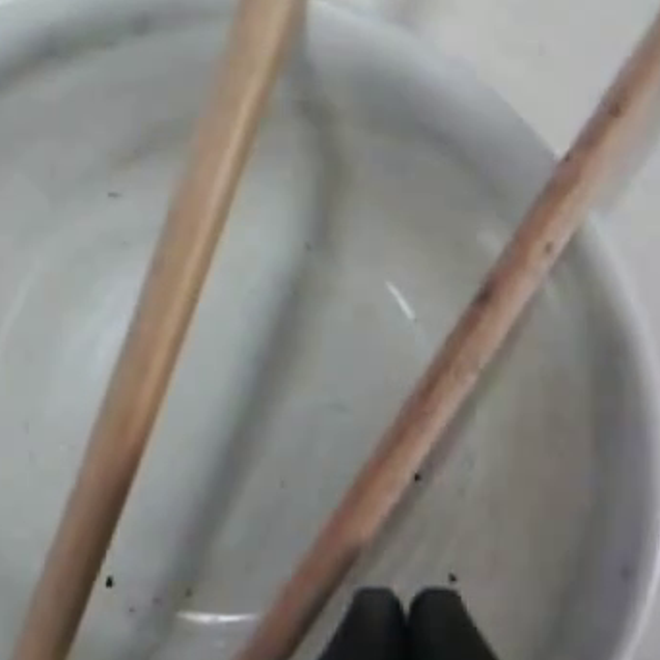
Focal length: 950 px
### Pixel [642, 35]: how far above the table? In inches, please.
About 0 in.

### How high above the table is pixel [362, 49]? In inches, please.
About 2 in.

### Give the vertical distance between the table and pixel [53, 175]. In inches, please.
About 1 in.

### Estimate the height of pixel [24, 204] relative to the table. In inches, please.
About 1 in.

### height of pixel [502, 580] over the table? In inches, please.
About 1 in.

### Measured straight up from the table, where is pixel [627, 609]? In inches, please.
About 2 in.

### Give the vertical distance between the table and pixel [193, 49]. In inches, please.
About 2 in.

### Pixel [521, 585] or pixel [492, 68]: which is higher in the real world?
Pixel [521, 585].

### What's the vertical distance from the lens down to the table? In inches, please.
About 7 in.

